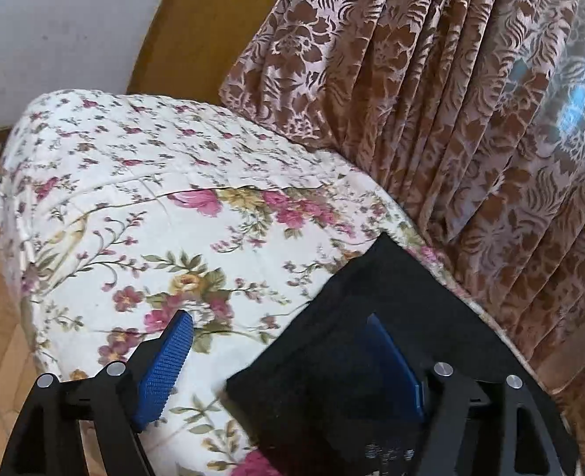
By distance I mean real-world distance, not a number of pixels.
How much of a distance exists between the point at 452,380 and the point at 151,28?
161.1cm

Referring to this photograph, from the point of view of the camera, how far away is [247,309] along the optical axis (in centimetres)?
18.6

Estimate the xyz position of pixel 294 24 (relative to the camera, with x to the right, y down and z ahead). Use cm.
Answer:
(1.0, -46.9, 46.3)

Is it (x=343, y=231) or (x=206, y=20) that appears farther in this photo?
(x=206, y=20)

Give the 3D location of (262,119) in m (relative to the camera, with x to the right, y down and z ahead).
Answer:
(-0.065, -0.267, 0.572)

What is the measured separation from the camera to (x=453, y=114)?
1.364 ft

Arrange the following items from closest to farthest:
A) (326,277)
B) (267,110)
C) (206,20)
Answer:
(326,277)
(267,110)
(206,20)

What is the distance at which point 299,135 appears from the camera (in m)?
0.596

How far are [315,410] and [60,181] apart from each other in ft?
0.926

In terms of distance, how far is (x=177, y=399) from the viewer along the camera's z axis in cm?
11.4

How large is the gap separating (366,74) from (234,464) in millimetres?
630

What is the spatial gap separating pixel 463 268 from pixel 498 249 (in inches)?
3.70

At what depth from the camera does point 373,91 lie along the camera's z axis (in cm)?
48.5

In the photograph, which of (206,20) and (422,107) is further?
(206,20)

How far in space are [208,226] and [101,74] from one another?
54.00 inches

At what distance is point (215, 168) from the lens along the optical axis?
0.332 m

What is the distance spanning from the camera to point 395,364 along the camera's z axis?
82 mm

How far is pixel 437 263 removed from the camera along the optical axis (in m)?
0.513

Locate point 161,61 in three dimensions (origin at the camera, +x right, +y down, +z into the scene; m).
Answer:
(-0.629, -0.878, 1.017)

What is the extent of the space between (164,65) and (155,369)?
142.1 centimetres

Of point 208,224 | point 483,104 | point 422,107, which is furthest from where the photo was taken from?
point 422,107

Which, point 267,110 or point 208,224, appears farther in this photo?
point 267,110

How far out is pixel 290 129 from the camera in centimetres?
58.8
